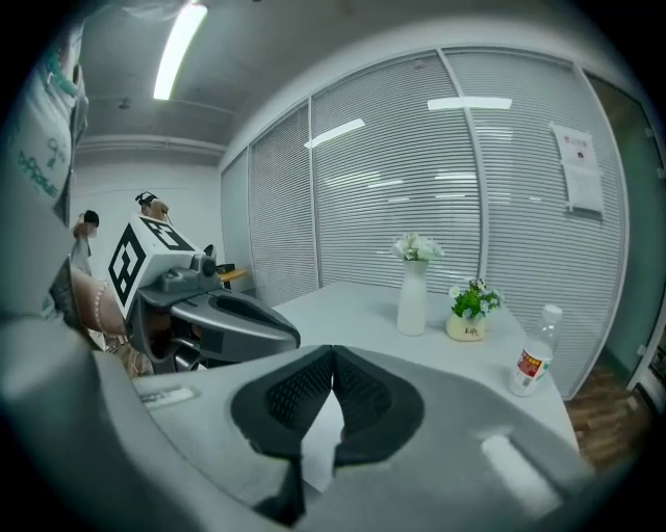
<question>1.3 m: is pixel column 203, row 173 farther than that from the camera?</question>
<answer>yes</answer>
<question>Need to know the nearer one: pixel column 229, row 174 or pixel column 302, row 306.</question>
<answer>pixel column 302, row 306</answer>
<question>Is pixel column 444, row 192 nearer to the point the photo was taken from than pixel column 262, row 271?</question>
<answer>yes</answer>
<question>I need the depth offset of pixel column 365, row 272 relative to pixel column 475, row 296, please. I need it in metres. Leave out the unit.</question>
<answer>0.714</answer>
